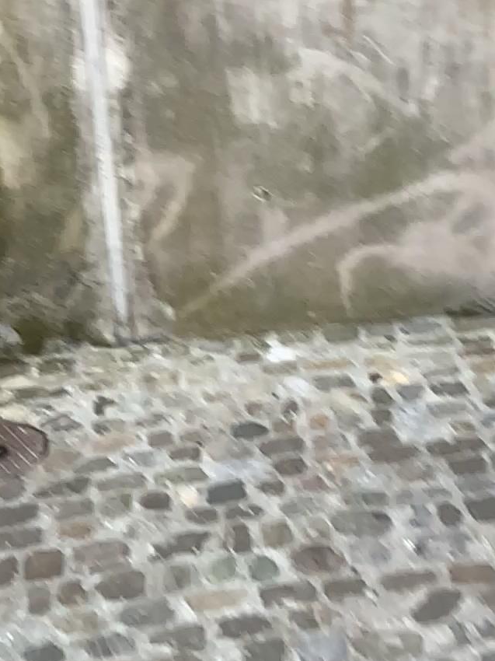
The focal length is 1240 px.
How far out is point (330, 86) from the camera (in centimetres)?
314

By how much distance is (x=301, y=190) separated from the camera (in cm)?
322

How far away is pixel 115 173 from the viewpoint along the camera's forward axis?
317cm

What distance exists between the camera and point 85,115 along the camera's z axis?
3.12m

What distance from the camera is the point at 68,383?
3085mm

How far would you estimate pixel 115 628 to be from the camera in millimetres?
2229

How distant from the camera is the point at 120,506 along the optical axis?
8.37 ft

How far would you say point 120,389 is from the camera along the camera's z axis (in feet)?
9.93

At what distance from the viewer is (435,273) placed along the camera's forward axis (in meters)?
3.30
